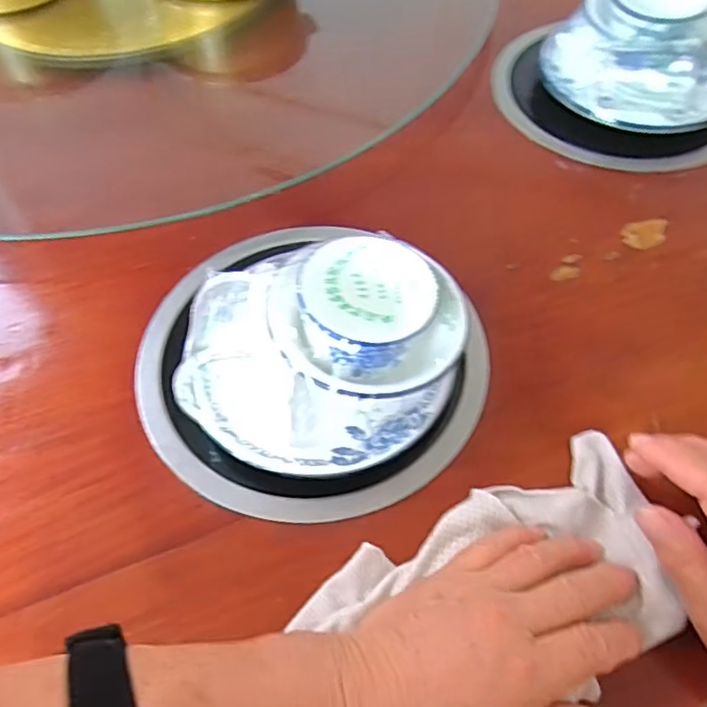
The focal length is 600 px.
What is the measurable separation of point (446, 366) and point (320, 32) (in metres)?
0.520

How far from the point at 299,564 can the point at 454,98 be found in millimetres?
449

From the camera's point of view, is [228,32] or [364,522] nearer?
[364,522]

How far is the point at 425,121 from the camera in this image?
0.559m

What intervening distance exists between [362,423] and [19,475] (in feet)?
0.660

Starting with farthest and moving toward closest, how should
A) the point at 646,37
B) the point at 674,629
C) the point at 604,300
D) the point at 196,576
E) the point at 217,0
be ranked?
the point at 217,0 → the point at 646,37 → the point at 604,300 → the point at 196,576 → the point at 674,629

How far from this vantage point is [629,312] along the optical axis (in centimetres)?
39.9

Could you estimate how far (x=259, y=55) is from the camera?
26.20 inches

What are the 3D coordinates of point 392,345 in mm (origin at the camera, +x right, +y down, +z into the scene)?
(20, -4, 309)

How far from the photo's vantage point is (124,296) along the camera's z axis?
42.7 cm

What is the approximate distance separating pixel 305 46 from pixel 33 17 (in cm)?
27.5

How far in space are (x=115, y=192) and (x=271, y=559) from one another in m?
0.497

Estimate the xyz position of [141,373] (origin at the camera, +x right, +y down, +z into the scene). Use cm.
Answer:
(-13.3, 1.2, 37.7)

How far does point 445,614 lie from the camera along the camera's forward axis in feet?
0.850

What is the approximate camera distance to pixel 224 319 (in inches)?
13.57

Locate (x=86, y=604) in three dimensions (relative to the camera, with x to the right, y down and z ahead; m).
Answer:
(-0.137, 0.129, 0.309)

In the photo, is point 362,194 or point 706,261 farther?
point 362,194

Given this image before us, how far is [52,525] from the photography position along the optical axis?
0.331 metres

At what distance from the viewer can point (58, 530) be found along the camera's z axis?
1.083ft

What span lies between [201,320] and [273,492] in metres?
0.106

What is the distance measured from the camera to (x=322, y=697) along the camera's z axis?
0.232 meters

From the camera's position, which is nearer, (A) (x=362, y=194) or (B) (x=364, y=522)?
(B) (x=364, y=522)

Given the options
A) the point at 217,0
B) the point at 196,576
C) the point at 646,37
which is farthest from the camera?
the point at 217,0
